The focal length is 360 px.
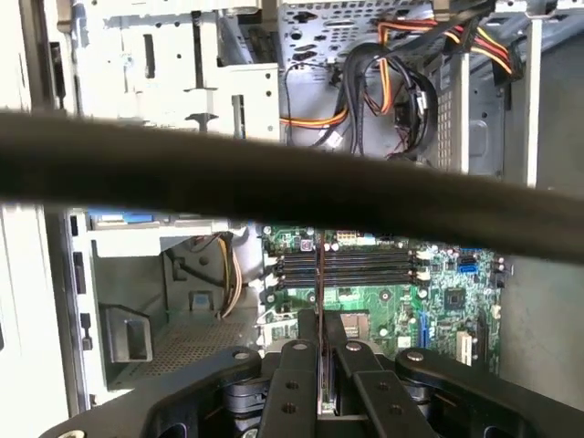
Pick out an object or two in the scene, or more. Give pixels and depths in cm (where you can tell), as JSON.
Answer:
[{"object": "green motherboard", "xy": [392, 306], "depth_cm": 37.5}, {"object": "ram", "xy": [319, 278]}]

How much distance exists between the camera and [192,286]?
387 mm

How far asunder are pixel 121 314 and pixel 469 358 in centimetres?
32.8

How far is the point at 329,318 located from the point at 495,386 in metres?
0.077

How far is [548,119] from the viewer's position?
288 millimetres

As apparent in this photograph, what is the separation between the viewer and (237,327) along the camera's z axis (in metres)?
0.341

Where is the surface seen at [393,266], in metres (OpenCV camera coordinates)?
(0.102, 0.044, 0.365)

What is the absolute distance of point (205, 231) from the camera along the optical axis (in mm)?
218

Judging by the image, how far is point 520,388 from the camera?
92 mm

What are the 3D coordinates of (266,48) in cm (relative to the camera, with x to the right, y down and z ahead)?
(-1.8, -12.1, 24.8)

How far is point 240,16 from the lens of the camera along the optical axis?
21.5 cm

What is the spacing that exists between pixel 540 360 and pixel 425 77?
266 mm

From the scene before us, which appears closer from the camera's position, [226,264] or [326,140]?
[326,140]

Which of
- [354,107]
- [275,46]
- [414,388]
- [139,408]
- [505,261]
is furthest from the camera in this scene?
[505,261]

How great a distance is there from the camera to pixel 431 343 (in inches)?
14.90

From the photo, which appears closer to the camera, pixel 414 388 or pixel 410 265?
pixel 414 388

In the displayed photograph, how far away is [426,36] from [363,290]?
0.796 ft

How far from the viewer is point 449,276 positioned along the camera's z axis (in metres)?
0.369
